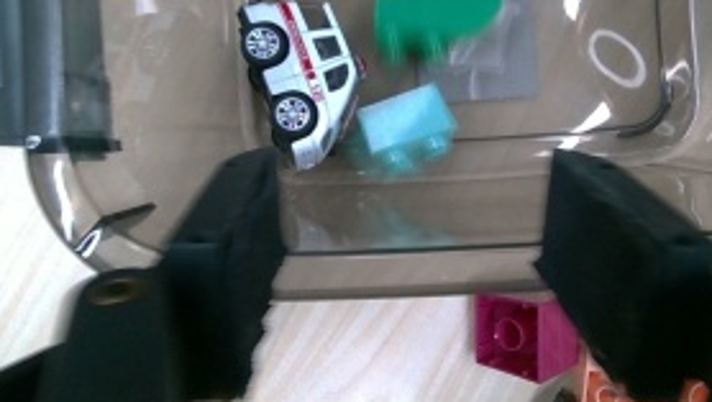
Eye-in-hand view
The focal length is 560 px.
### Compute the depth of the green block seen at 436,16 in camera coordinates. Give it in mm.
225 millimeters

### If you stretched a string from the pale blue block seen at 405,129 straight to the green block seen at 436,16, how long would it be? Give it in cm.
4.9 centimeters

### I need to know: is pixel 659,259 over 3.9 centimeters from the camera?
yes

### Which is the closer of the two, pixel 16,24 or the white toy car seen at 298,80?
pixel 16,24

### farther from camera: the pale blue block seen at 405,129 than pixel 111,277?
yes

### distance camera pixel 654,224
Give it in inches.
3.0 inches

